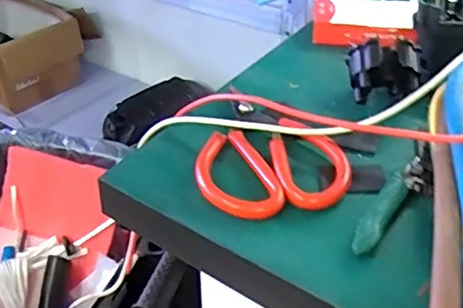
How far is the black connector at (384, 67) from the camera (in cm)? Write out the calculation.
Endpoints: (347, 69), (423, 69)
Actual size ~ 6.9 cm
Size in pixels = 423 - 347 = 76 px
Focal length ~ 550 px
Distance = focal length * actual size / size in pixels = 550 * 6.9 / 76 = 49.9 cm
